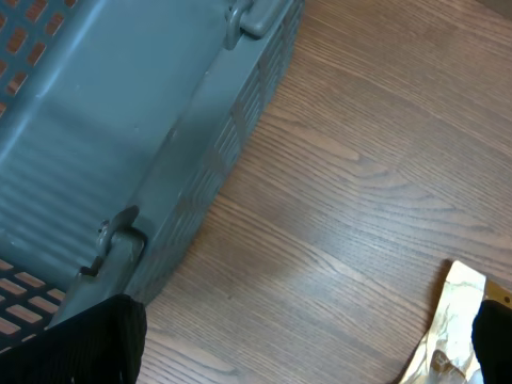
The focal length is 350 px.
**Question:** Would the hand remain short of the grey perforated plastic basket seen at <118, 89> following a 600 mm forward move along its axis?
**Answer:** No.

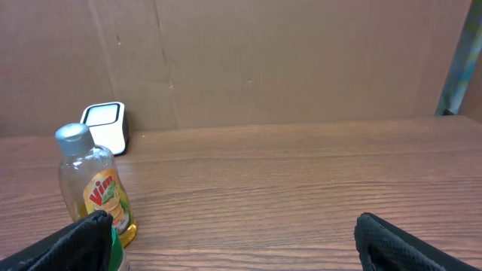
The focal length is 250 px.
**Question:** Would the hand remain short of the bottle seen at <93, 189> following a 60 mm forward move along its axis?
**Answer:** Yes.

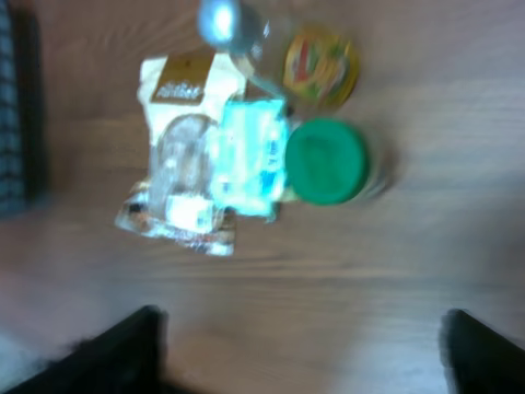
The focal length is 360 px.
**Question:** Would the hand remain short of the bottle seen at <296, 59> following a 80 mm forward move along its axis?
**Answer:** Yes.

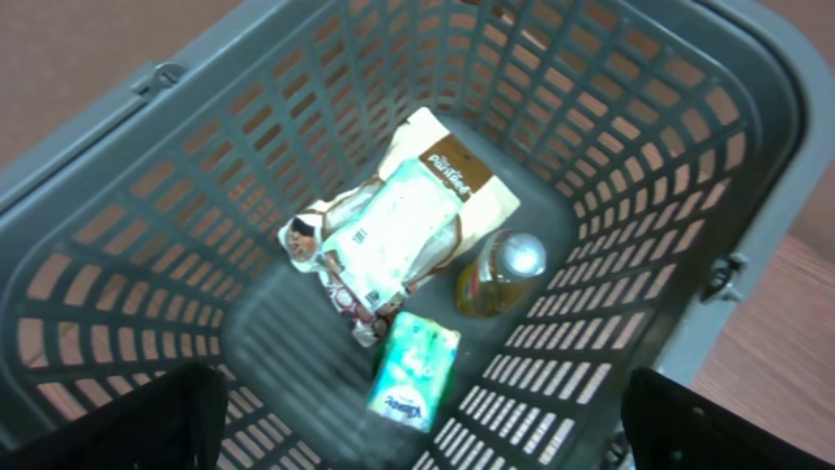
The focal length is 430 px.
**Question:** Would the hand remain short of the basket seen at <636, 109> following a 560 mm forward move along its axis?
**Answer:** No.

